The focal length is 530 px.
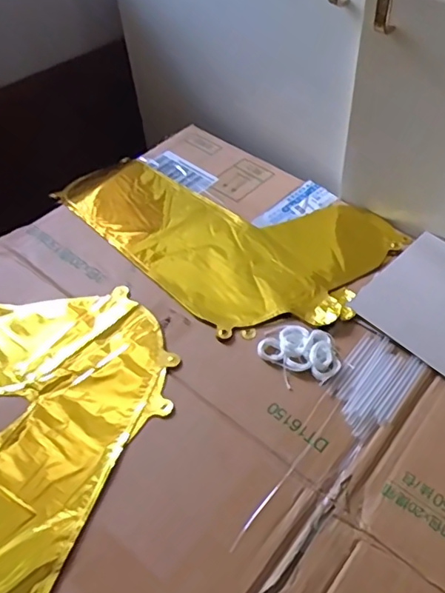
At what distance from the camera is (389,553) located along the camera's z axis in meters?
0.413

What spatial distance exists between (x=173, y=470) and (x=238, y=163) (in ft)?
1.420

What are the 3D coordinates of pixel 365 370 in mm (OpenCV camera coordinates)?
(142, 73, 514)

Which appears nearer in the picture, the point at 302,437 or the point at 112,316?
the point at 302,437

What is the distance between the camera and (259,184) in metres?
0.713

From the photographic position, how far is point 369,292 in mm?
573

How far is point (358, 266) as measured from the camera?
0.609m

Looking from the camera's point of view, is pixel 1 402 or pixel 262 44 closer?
pixel 1 402

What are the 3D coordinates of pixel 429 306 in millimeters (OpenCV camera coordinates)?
(225, 10, 555)

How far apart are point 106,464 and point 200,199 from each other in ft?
1.142

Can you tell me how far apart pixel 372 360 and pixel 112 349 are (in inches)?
10.21

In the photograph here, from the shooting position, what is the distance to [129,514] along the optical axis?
0.452 metres

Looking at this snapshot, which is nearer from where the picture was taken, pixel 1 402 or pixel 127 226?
pixel 1 402

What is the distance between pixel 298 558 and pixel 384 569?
0.220 ft

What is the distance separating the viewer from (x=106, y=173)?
2.526 feet

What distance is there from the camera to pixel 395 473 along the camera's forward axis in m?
0.452

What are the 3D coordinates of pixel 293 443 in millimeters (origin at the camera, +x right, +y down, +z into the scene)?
(65, 132, 479)

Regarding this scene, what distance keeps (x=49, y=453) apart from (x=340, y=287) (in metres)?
0.332

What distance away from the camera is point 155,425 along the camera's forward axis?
19.69 inches

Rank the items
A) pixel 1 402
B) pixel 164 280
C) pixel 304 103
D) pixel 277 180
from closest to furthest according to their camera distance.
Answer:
1. pixel 1 402
2. pixel 164 280
3. pixel 277 180
4. pixel 304 103

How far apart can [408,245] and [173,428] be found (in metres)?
0.348

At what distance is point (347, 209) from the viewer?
67.4cm

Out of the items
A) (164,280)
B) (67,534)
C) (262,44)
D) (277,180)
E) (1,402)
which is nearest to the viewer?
(67,534)
